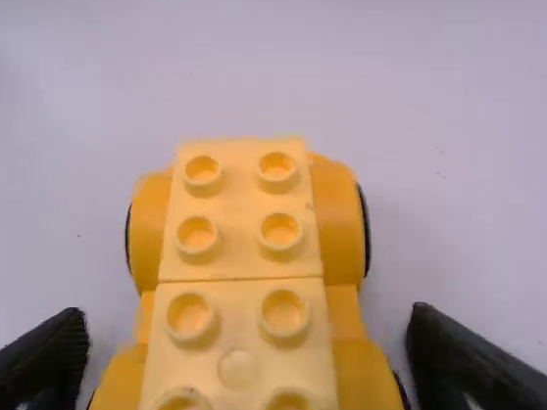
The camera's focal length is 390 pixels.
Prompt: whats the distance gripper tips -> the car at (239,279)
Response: 2.8 cm

